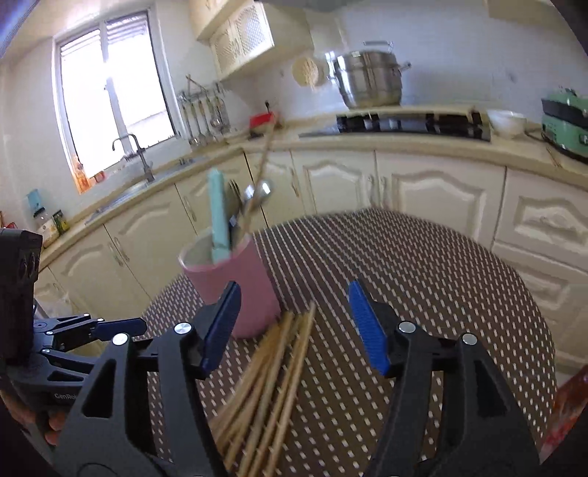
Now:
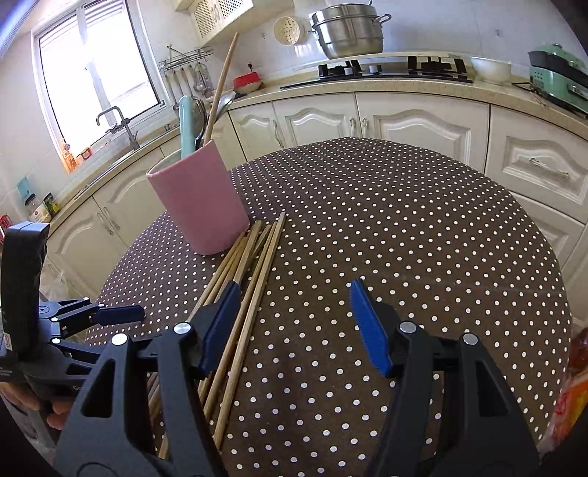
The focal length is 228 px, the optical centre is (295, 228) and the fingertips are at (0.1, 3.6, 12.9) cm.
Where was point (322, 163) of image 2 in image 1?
[346, 243]
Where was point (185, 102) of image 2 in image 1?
[217, 180]
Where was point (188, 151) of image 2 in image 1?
[222, 240]
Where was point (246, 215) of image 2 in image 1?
[276, 299]
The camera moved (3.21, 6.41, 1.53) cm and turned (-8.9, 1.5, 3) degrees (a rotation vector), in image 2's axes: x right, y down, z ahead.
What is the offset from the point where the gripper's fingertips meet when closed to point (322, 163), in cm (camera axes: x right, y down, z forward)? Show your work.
In image 1: (346, 243)
Lens distortion: small
Corrected for the turn = (346, 243) rotated by (8.9, -1.5, -3) degrees = (340, 205)
Parallax in y = 205 - 163 = 42 px
Pixels from centre = 205 - 228 = -23 px
Depth = (focal length × move down - pixels from centre × move ahead) / parallax = (228 × 6.41 - (-23) × 1.53) / 42 = (1461.48 - (-35.19)) / 42 = 1496.67 / 42 = 35.6 cm
Right of the camera ≈ 4.5 cm
Down from the camera ≈ -10.5 cm
Offset = (right, down, depth) - fingertips = (4.5, -10.5, 35.6) - (0.1, 3.6, 12.9) = (4.4, -14.1, 22.7) cm
Is that point where the fingertips would close? no
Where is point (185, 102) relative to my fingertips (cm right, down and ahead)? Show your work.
In image 1: (217, 180)
Lens distortion: too large to triangulate
Depth by eye ≈ 22.4 cm
Right of the camera ≈ -13.4 cm
Down from the camera ≈ -15.4 cm
Offset = (right, down, depth) - fingertips = (-13.4, -15.4, 22.4) - (0.1, 3.6, 12.9) = (-13.5, -19.0, 9.5) cm
Is that point where the fingertips would close? no
